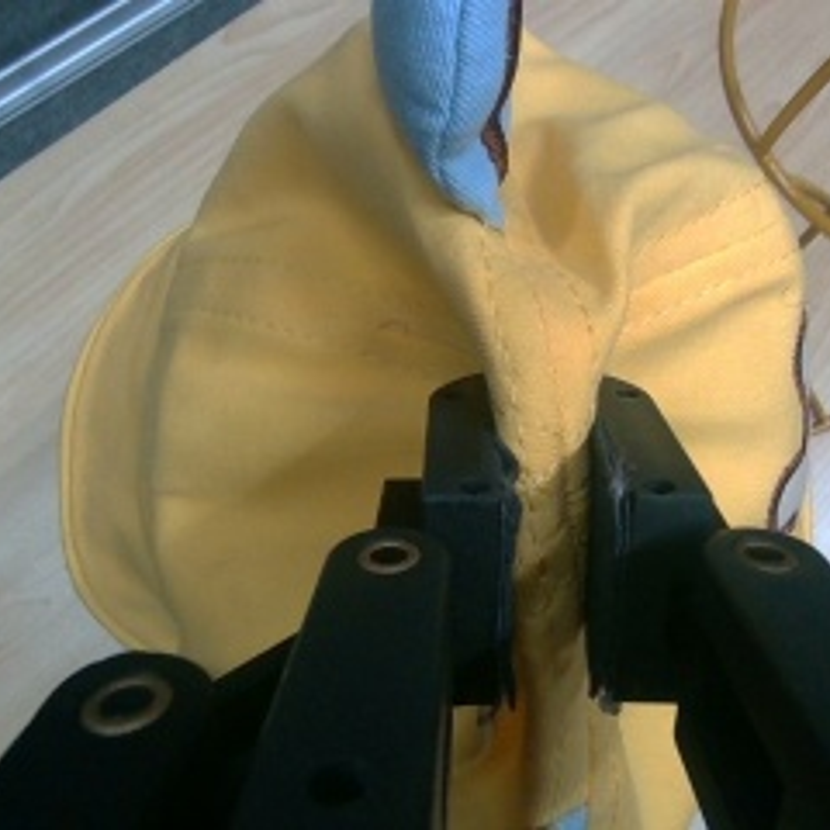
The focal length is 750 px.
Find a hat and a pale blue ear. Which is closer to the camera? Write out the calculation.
Hat: pixel (333, 295), depth ≈ 13.3 cm
Pale blue ear: pixel (444, 43), depth ≈ 8.5 cm
Compare the depths: 8.5 < 13.3
Closer: pale blue ear
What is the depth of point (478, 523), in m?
0.080
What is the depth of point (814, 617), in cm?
6.5
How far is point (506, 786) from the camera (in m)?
0.094
